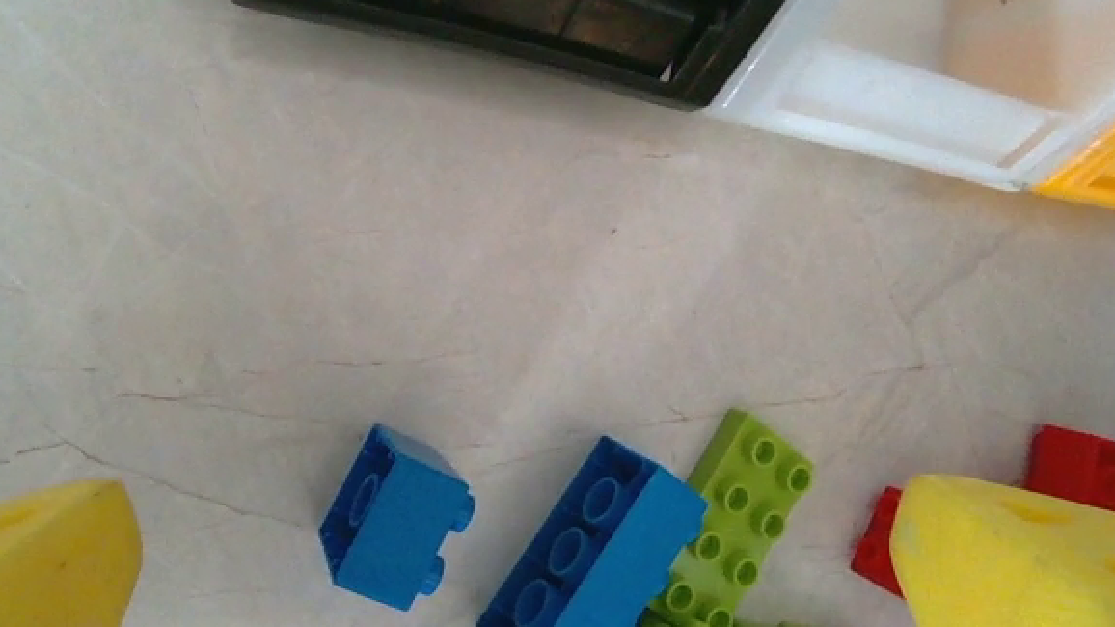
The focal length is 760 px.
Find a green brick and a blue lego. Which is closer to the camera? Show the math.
Green brick: pixel (753, 475), depth: about 22.8 cm
Blue lego: pixel (400, 498), depth: about 17.0 cm
Depths: 17.0 < 22.8
Closer: blue lego
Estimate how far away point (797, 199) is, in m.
0.246
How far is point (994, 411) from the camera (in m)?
0.275
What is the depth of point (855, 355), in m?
0.254
